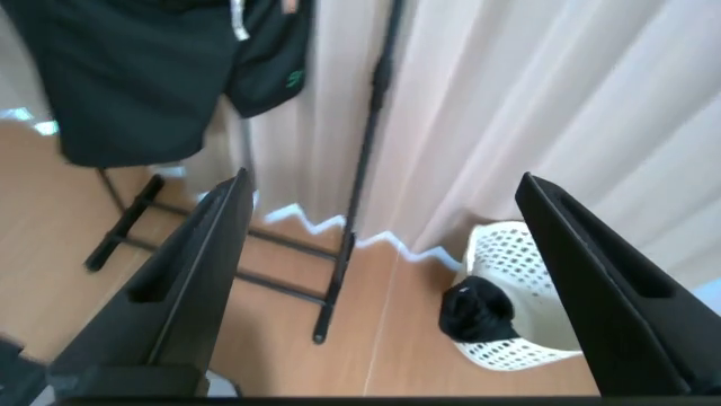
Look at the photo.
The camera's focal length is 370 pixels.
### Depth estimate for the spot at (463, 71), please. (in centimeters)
77.5 centimeters

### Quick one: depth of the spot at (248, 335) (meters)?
1.073 meters

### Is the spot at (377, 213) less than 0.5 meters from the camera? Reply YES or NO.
NO

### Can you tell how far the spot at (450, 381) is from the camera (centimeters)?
109.8 centimeters

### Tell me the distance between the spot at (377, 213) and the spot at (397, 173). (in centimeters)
20.2 centimeters

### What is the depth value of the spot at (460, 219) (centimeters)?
112.8 centimeters

